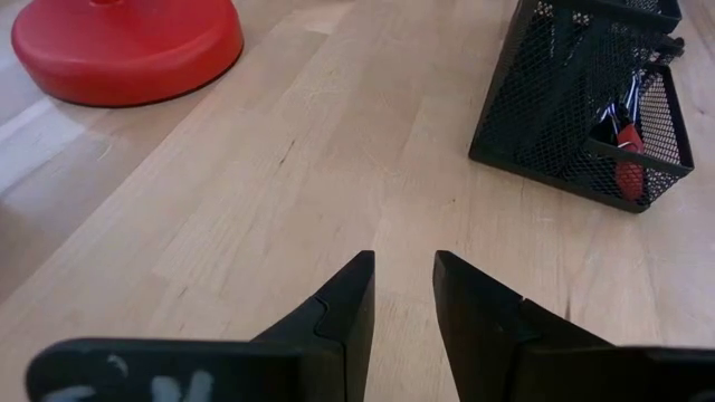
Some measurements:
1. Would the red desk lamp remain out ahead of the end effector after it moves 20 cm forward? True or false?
false
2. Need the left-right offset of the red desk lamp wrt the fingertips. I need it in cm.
left by 16.5 cm
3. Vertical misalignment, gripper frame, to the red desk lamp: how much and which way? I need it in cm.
up by 6.8 cm
